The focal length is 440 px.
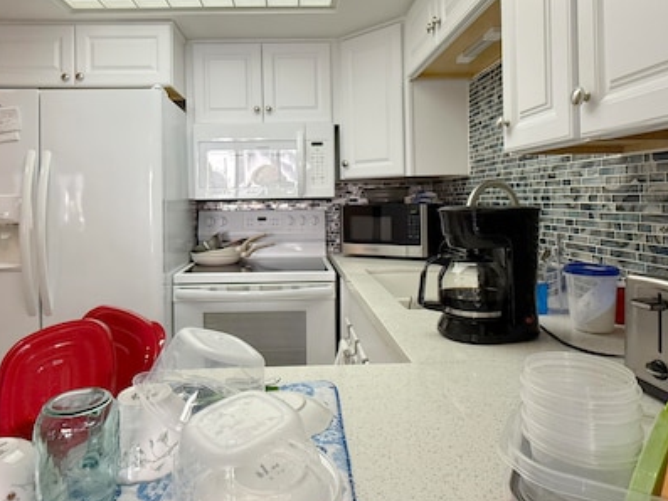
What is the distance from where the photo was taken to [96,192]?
1.91 m

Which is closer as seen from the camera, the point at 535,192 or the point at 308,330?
the point at 535,192

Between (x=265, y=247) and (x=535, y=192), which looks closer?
(x=535, y=192)

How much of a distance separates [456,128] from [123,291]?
180 centimetres

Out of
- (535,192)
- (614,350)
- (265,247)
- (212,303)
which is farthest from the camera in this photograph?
(265,247)

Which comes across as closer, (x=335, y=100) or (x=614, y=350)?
(x=614, y=350)

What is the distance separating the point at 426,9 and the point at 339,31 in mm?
716

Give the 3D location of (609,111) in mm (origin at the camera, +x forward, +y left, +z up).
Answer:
(792, -485, 251)

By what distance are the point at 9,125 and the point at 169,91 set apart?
0.76 meters

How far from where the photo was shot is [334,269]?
7.83 feet

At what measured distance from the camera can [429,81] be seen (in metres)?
2.21

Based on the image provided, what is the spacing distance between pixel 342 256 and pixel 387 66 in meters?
1.10

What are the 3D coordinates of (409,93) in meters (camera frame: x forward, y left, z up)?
(2.20, -0.38, 0.81)

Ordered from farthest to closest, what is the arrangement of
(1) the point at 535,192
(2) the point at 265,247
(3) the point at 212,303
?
(2) the point at 265,247
(3) the point at 212,303
(1) the point at 535,192

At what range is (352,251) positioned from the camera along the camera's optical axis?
252 cm

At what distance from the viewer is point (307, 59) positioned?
95.7 inches

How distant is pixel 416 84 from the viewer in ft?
7.22

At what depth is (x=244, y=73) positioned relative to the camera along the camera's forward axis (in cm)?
241

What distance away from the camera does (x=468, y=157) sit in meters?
2.29

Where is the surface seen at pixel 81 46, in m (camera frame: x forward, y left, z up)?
(2.01, 1.26, 1.02)

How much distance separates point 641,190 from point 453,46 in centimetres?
86

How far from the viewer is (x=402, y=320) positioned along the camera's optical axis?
1313 mm

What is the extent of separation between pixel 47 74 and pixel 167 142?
70 centimetres
